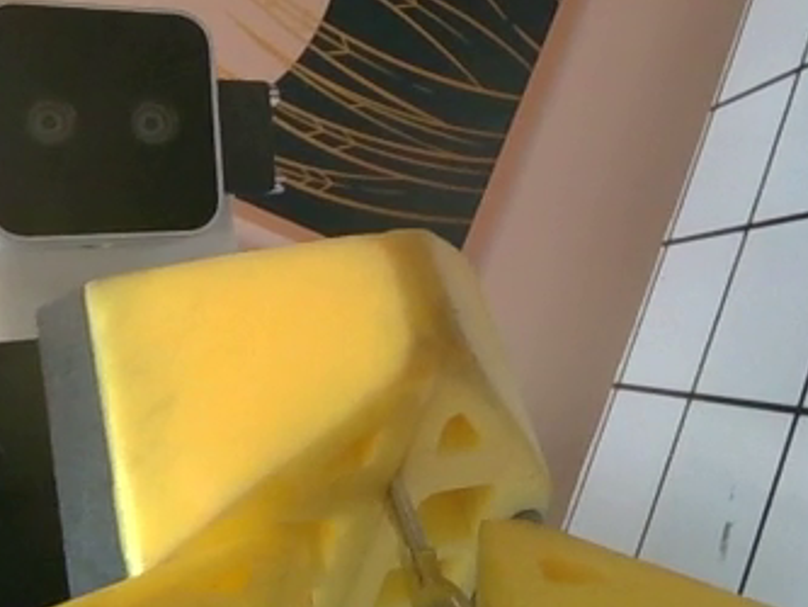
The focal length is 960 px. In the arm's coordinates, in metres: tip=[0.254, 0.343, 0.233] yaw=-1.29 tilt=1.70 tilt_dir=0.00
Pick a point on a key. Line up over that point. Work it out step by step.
Key: at (416, 532)
Spot straight below the gripper: (394, 572)
Error right in the image ≈ 0.004 m
Error up in the image ≈ 0.002 m
Image right, in the arm's axes = (cos(yaw), sin(yaw)) = (cos(-1.29), sin(-1.29)) = (0.277, -0.961)
Image up, in the arm's axes = (-sin(yaw), cos(yaw)) = (0.961, 0.277)
Move = error right · image right + error up · image up = 0.004 · (0.277, -0.961) + 0.002 · (0.961, 0.277) = (0.003, -0.003) m
Target = tip + move = (0.254, 0.343) + (0.003, -0.003) = (0.257, 0.340) m
Length of the move = √(0.003² + (-0.003)²) = 0.004 m
Lined up before the move (within 0.02 m)? 0.004 < 0.02, so yes
